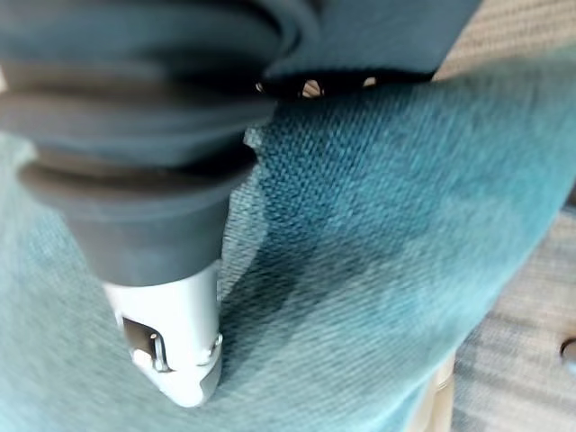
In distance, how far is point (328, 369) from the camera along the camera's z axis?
6.6 centimetres

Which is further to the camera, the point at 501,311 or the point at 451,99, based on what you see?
the point at 501,311

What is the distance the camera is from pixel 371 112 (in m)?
0.065

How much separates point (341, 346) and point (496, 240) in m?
0.041

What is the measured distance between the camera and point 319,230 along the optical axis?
0.069 m

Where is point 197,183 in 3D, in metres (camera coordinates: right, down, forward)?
(-0.013, -0.008, 0.048)

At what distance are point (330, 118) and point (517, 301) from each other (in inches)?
24.93

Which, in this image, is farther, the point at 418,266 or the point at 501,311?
the point at 501,311

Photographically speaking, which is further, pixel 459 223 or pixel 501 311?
pixel 501 311

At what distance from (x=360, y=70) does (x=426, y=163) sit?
0.084ft

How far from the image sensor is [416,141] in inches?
2.48

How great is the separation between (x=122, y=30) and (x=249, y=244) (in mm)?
50

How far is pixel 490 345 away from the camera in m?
0.539

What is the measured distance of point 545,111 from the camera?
2.28 inches

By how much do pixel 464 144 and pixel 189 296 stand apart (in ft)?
0.221

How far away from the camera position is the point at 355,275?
0.065 metres

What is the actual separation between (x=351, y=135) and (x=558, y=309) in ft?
2.091

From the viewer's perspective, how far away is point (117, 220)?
0.157ft

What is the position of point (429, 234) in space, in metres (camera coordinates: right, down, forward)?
(0.034, 0.001, 0.062)

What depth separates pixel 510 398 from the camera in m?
0.520

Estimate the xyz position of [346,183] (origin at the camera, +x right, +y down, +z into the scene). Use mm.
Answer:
(16, -11, 66)
